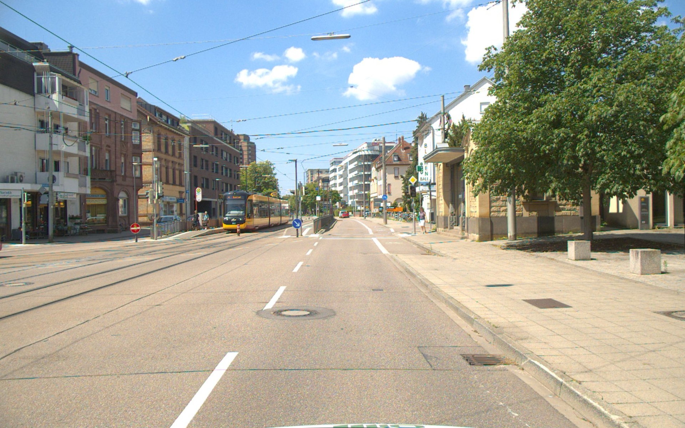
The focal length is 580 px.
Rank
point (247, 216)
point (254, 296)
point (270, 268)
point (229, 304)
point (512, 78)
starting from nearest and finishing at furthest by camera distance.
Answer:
point (229, 304), point (254, 296), point (270, 268), point (512, 78), point (247, 216)

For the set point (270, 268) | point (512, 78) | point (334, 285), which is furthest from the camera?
point (512, 78)

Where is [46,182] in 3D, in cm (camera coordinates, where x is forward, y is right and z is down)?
(3880, -2028, -180)

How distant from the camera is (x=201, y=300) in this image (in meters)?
10.5

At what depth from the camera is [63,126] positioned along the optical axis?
4752 cm

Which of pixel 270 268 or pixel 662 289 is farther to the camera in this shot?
pixel 270 268

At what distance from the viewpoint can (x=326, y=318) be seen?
28.0 ft

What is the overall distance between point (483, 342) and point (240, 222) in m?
36.5

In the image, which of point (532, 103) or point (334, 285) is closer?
point (334, 285)

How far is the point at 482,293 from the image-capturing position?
10.4 meters

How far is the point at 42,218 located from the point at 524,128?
39.1m

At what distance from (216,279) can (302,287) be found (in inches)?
118

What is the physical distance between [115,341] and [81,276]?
951cm

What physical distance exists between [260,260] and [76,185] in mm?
32301

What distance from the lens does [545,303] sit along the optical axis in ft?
29.3

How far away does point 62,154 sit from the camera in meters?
43.3

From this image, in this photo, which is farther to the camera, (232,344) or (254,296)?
(254,296)

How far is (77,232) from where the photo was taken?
161 feet

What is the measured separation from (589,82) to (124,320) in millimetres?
15197

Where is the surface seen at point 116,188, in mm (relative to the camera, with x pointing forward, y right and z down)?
(53233, -21443, -1937)

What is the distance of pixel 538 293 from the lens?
1017cm

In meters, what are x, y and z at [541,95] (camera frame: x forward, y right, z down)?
(19.35, 6.49, -3.69)

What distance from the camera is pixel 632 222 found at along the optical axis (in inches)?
1068
